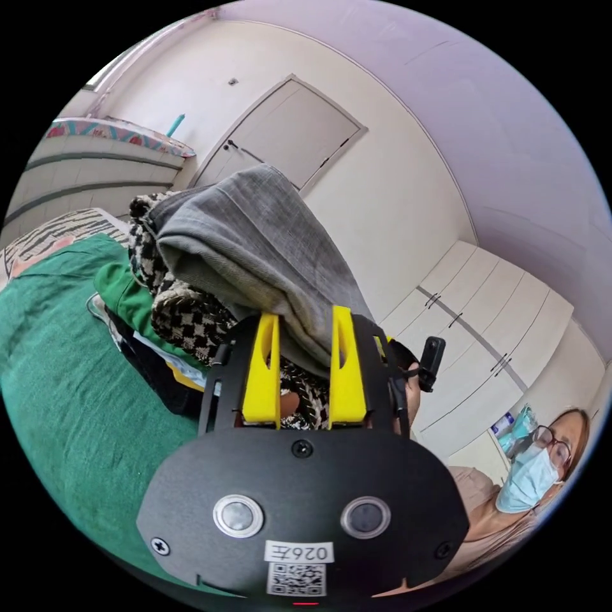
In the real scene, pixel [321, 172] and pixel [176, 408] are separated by two hundred ninety-two centimetres, point to point.
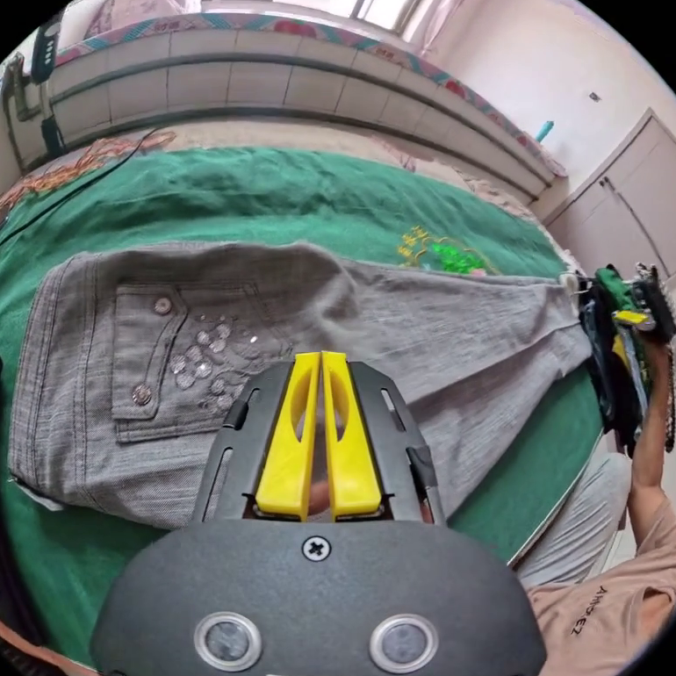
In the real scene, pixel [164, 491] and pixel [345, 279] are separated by thirty-two centimetres, point to point.
